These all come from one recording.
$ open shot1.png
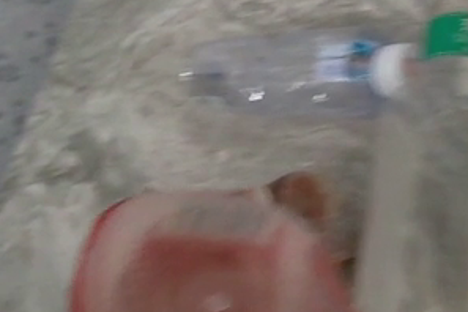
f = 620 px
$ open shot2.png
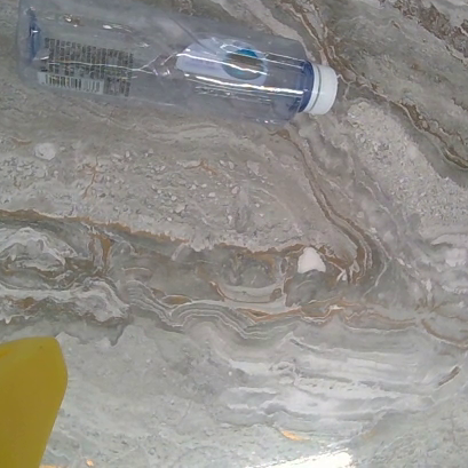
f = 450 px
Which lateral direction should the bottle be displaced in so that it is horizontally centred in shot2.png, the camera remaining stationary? right
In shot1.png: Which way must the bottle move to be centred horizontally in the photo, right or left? left
